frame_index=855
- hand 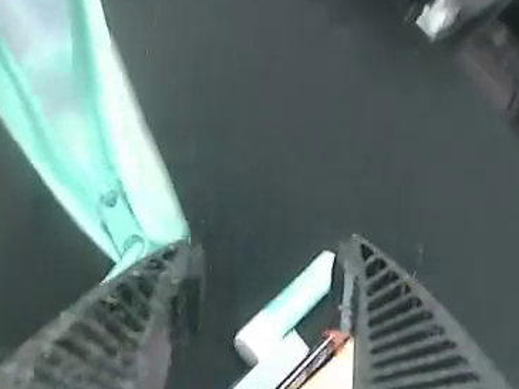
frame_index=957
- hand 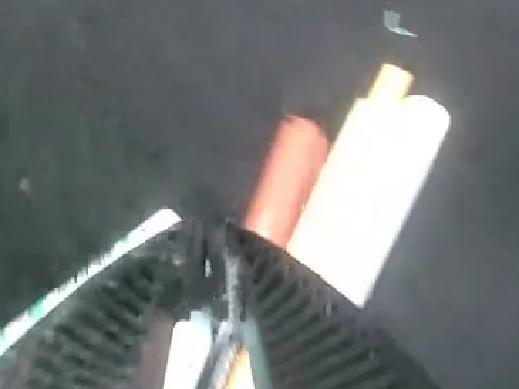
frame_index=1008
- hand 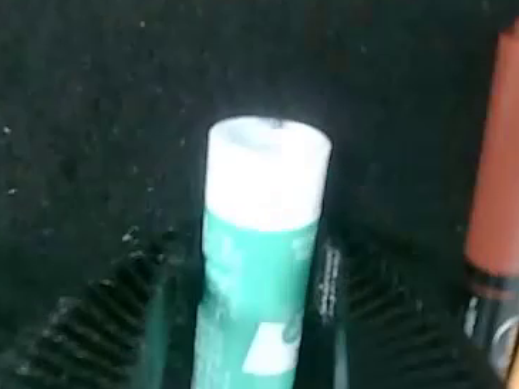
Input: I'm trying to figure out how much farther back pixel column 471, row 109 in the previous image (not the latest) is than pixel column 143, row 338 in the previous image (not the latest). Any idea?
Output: 8.0 cm
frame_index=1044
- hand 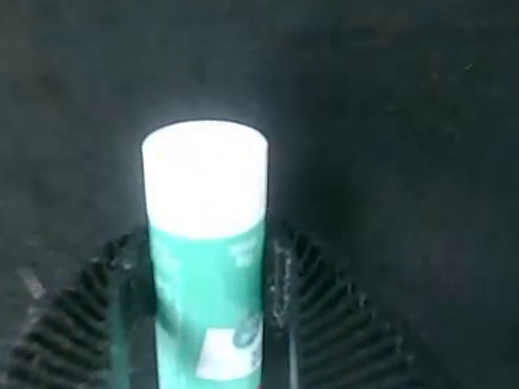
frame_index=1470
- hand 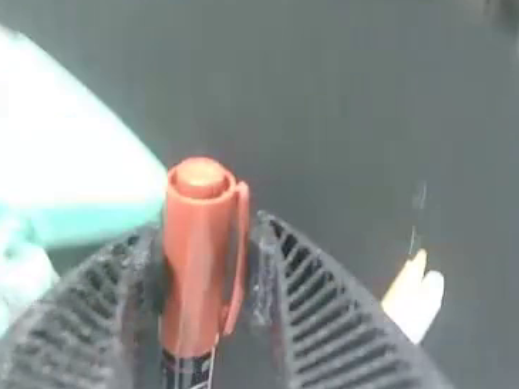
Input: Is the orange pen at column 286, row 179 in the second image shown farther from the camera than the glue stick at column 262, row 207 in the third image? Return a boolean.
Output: True
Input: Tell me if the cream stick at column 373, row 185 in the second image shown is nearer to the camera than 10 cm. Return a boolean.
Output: False
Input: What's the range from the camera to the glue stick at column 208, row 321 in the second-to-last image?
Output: 12.2 cm
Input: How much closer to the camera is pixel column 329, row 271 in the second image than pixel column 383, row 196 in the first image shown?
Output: 27.8 cm
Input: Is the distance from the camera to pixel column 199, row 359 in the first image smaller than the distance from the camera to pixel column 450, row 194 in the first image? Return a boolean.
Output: True
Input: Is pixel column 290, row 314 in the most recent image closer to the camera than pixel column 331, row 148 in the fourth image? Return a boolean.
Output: True
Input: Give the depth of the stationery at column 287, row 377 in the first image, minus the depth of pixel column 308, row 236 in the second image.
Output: 19.5 cm
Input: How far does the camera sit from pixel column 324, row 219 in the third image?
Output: 12.0 cm
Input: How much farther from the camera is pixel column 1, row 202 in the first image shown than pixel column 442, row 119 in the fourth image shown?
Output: 21.0 cm
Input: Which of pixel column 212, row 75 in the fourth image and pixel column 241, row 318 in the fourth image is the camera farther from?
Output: Pixel column 212, row 75 in the fourth image
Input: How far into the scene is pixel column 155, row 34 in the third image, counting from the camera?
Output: 10.7 cm
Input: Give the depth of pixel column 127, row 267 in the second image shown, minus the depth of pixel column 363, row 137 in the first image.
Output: -35.9 cm
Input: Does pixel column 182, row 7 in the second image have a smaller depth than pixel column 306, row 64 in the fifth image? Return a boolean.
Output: True
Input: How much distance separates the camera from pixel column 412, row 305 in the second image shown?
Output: 19.3 cm
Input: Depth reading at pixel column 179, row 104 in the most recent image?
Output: 37.1 cm
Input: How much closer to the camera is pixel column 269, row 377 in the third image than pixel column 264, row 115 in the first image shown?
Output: 33.4 cm
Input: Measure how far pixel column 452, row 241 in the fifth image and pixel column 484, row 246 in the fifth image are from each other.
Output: 2.1 cm
